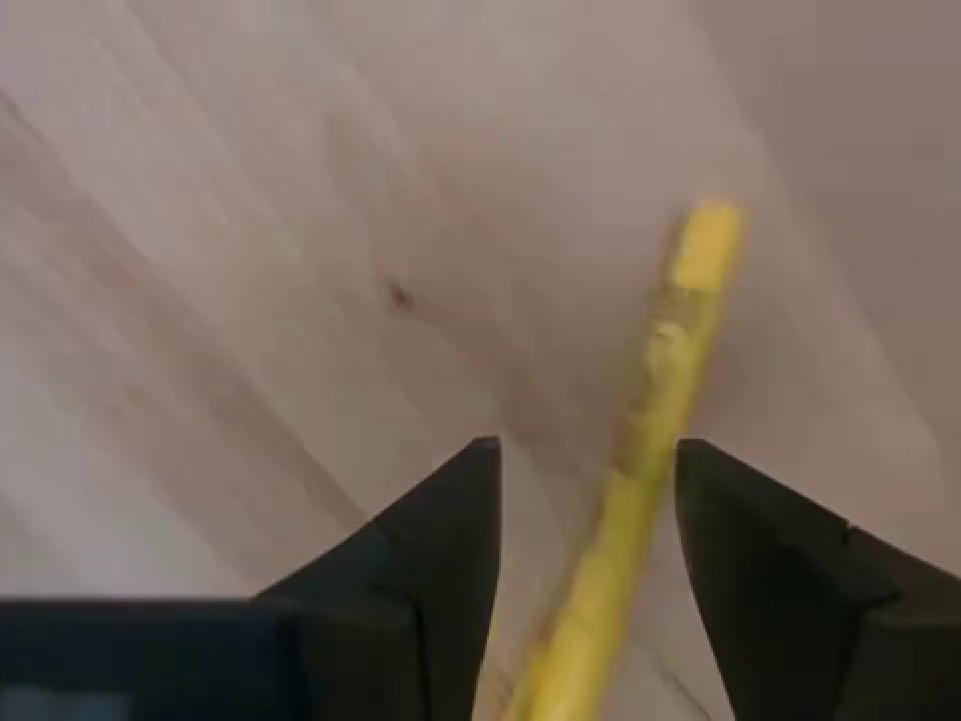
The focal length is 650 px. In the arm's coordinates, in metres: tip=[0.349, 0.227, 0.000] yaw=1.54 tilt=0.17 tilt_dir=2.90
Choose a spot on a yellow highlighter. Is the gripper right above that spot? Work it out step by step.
Yellow highlighter: pixel (691, 307)
Spot straight below the gripper: (590, 468)
Error right in the image ~ 0.014 m
Error up in the image ~ 0.027 m
Image right, in the arm's axes = (cos(yaw), sin(yaw)) = (cos(1.54), sin(1.54)) = (0.031, 1.000)
Image up, in the arm's axes = (-sin(yaw), cos(yaw)) = (-1.000, 0.031)
Move = error right * image right + error up * image up = 0.014 * (0.031, 1.000) + 0.027 * (-1.000, 0.031) = (-0.027, 0.015) m
Target = tip + move = (0.349, 0.227) + (-0.027, 0.015) = (0.322, 0.242) m
Distance to move = sqrt((-0.027)**2 + 0.015**2) = 0.031 m
Lined up (within 0.02 m)? 0.031 >= 0.02, so no
